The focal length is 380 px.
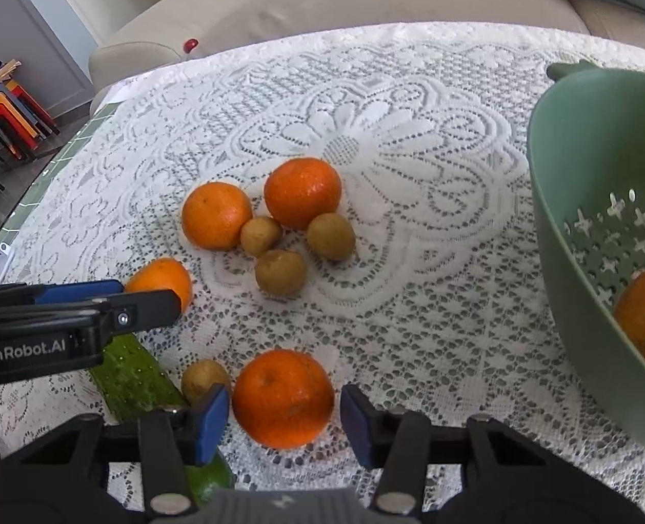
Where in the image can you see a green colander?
(562, 223)

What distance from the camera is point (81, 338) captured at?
10.7 centimetres

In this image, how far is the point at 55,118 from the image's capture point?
210.9cm

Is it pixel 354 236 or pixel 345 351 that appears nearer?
pixel 345 351

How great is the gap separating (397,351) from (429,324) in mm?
21

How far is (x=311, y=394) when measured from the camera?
0.12 metres

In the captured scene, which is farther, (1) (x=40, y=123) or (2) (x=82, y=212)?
(1) (x=40, y=123)

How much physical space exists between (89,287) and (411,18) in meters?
0.49

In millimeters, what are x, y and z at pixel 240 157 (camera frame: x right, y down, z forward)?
(-68, -90, 315)

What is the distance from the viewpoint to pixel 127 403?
15.7 cm

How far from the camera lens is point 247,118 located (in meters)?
0.36

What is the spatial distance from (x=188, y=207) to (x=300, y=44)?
1.114ft

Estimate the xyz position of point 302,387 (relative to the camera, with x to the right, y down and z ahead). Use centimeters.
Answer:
(-0.6, 4.2, 12.4)

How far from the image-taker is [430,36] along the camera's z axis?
0.37 m

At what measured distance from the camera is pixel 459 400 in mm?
156

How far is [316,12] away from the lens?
0.53 meters

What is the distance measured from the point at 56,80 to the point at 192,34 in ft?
6.34

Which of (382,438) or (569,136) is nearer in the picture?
(382,438)

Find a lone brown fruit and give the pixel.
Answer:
(203, 380)
